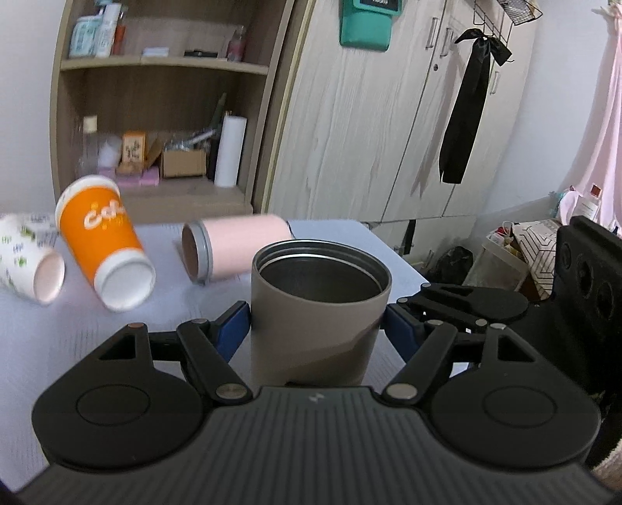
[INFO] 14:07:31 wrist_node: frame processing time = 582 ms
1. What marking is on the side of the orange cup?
White lettering
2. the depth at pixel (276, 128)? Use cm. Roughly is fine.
59 cm
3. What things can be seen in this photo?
There is a black gripper holding a taupe cup, a pink tumbler, an orange cup and a white printed cup on a table, with shelves, cabinets and a hanging black cloth behind.
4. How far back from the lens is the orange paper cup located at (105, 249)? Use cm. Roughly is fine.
20 cm
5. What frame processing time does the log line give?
582 ms
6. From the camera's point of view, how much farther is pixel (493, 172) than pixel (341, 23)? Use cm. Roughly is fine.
67 cm
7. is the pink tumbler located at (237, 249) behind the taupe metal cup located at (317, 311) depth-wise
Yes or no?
Yes
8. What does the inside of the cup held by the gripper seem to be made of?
It seems to be made of shiny metal, like stainless steel.
